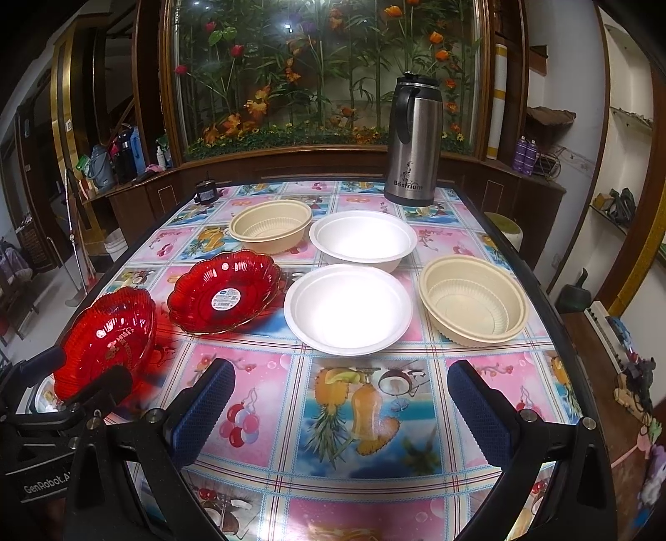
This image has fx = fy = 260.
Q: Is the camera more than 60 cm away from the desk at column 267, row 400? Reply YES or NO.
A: NO
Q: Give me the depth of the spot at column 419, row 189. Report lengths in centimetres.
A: 53 cm
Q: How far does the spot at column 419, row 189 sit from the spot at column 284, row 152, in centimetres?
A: 95 cm
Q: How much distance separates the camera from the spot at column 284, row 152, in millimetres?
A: 1199 mm
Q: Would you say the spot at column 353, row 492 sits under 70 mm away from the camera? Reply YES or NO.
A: NO
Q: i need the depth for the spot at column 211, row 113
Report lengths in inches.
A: 43 in
